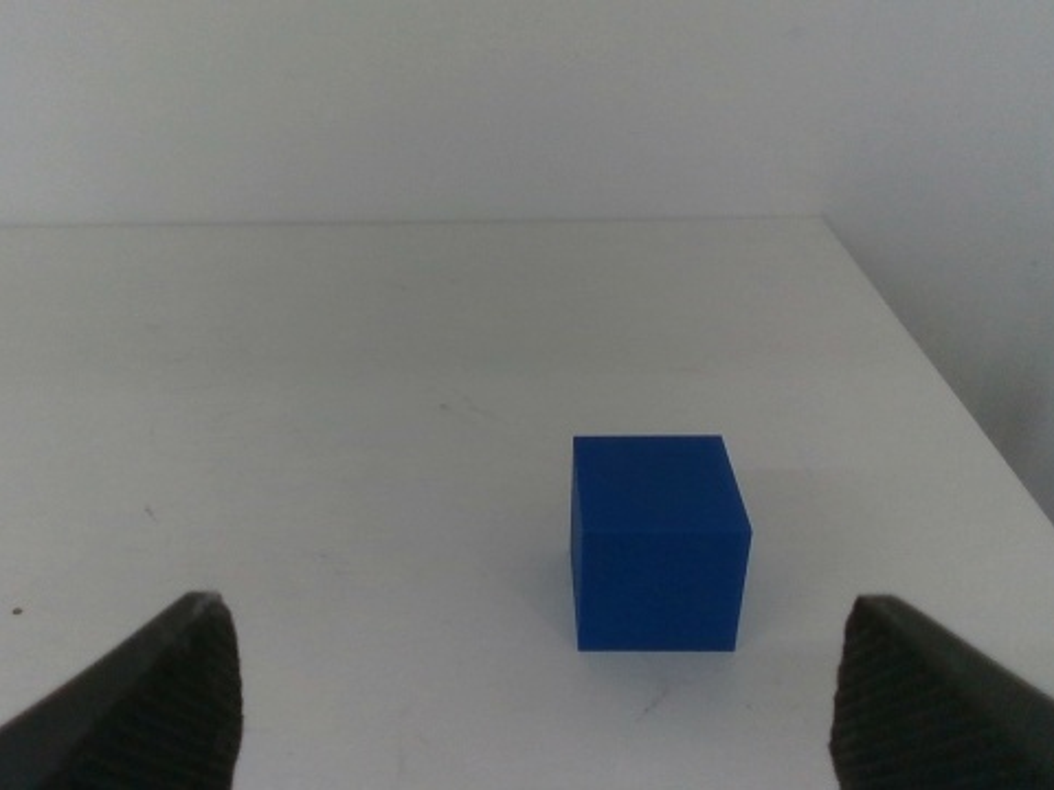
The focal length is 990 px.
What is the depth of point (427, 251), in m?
0.60
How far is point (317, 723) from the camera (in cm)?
29.8
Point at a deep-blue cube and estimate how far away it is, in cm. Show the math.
Position in the image: (662, 534)
Endpoints: (660, 437), (660, 650)
Apparent size = 650 - 437 = 213 px
Actual size: about 6.9 cm
Depth = focal length * actual size / apparent size = 990 * 6.9 / 213 = 32.1 cm
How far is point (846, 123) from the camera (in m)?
0.61
